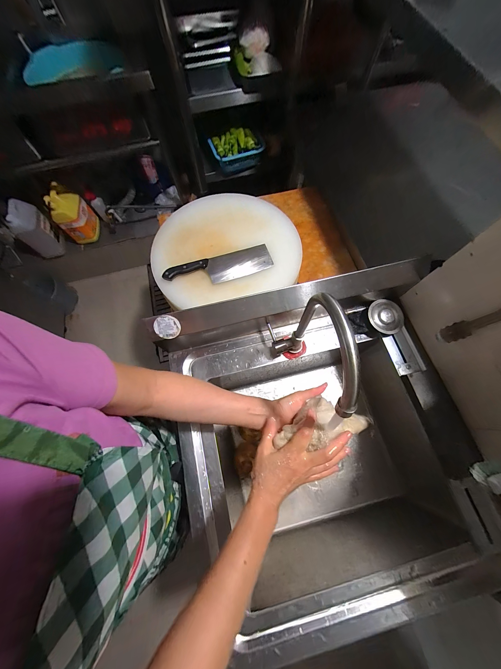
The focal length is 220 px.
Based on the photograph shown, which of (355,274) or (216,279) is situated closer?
(355,274)

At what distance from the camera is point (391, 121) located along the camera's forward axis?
0.901 m

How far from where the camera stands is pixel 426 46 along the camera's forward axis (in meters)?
0.691

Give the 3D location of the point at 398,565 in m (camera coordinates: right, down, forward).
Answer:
(0.259, 0.403, 0.392)

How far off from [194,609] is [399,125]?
58.47 inches

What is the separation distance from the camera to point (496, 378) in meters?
0.394

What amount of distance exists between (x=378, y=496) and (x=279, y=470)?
43.4cm

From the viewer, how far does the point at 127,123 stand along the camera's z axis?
739 millimetres

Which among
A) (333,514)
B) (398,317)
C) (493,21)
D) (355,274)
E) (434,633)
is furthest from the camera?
(434,633)

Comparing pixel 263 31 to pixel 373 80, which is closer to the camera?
pixel 263 31

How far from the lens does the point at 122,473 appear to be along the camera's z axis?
0.219 m

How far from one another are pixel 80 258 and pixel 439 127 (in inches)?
71.66

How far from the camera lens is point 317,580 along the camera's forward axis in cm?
40.5

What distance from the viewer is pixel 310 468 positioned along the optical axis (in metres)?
0.334

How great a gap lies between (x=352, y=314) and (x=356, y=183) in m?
1.026

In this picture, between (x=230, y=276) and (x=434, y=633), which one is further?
(x=434, y=633)

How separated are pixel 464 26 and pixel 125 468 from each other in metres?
1.473

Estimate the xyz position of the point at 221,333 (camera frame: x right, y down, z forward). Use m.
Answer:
(-0.068, -0.001, 0.520)

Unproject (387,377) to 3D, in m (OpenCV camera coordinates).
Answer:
(0.386, 0.121, 0.632)

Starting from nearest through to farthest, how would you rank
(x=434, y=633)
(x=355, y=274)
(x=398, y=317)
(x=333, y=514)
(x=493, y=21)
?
(x=355, y=274), (x=398, y=317), (x=333, y=514), (x=493, y=21), (x=434, y=633)

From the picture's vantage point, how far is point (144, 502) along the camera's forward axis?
24.3 centimetres

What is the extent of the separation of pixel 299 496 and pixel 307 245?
0.720 metres

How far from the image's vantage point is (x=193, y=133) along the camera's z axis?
89.5 centimetres
